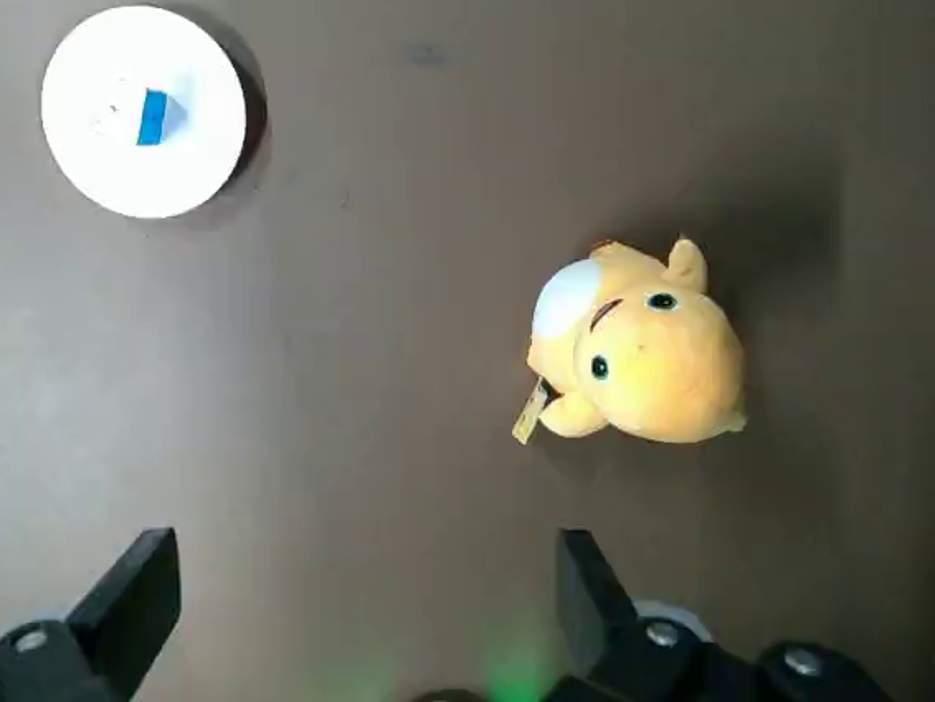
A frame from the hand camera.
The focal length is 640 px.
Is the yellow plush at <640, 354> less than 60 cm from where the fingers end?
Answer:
yep
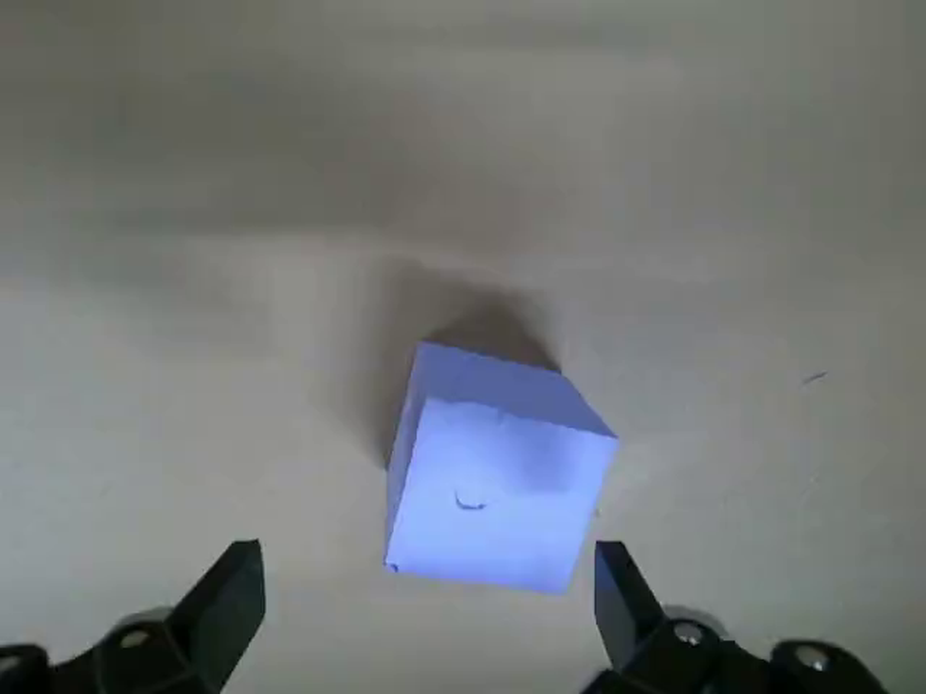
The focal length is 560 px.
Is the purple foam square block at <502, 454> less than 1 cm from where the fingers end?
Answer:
nope
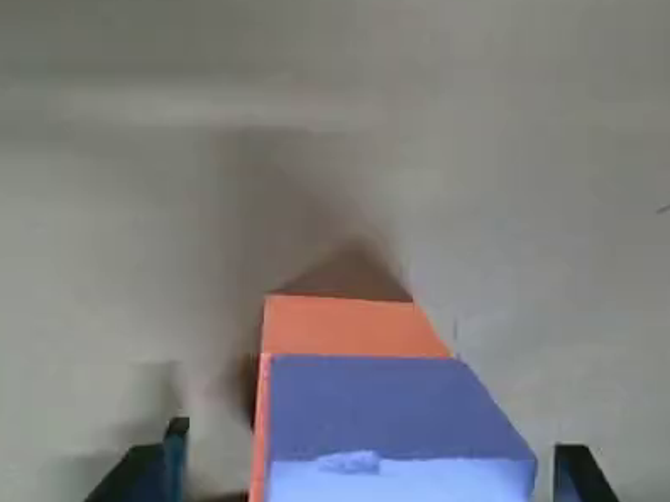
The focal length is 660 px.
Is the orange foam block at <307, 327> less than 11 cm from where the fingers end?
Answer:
yep
